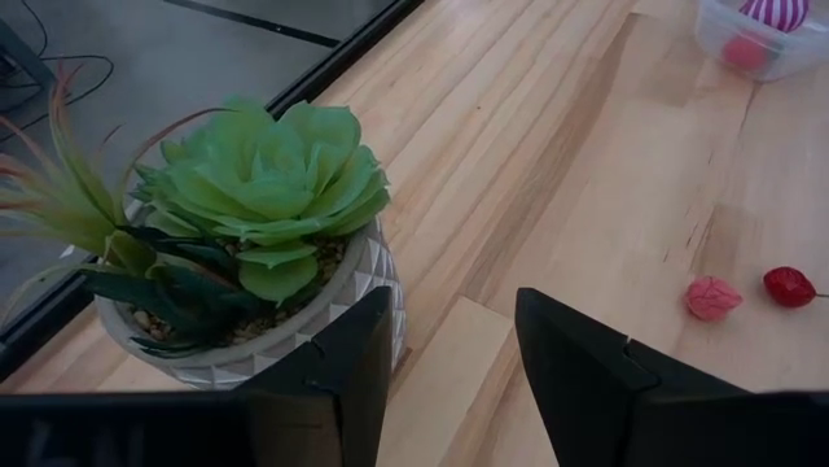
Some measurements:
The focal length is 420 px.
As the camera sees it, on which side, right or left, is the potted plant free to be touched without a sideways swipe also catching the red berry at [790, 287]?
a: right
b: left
b
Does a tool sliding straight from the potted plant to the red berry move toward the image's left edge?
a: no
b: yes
a
